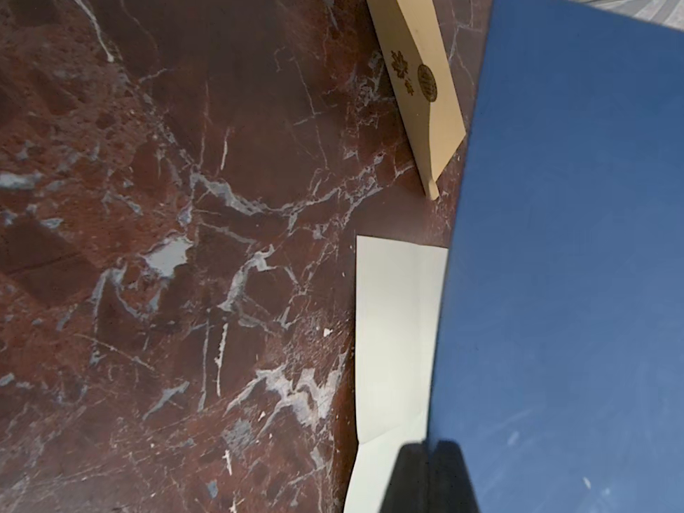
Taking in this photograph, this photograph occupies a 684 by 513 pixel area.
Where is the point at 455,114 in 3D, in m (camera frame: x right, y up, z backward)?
(0.117, 0.135, -0.454)

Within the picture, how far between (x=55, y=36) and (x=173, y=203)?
0.236ft

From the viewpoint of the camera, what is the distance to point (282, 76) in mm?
271

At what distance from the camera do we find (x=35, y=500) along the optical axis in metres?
0.19

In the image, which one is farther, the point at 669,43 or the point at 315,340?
the point at 315,340

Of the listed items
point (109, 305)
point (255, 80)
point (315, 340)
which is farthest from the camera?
point (315, 340)

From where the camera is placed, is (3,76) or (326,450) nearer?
(3,76)

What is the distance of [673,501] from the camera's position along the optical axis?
0.10m

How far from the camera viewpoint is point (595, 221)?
0.09 m

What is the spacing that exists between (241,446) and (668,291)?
224 millimetres

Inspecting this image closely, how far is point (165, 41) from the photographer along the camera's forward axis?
21.6 centimetres

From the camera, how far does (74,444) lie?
20.3cm

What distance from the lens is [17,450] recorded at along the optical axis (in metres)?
0.19

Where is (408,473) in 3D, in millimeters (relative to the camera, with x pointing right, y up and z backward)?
(13, -35, -87)

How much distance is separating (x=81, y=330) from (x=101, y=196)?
0.05 meters

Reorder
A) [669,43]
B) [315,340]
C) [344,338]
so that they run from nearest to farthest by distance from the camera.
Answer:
[669,43] < [315,340] < [344,338]

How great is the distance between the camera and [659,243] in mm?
89

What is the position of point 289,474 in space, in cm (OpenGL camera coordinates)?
(-2.6, -11.4, -29.4)

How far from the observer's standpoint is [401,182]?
1.245 ft

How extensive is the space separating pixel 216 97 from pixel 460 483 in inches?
8.11

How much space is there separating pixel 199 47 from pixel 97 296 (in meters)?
0.11

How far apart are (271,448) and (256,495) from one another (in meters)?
0.02
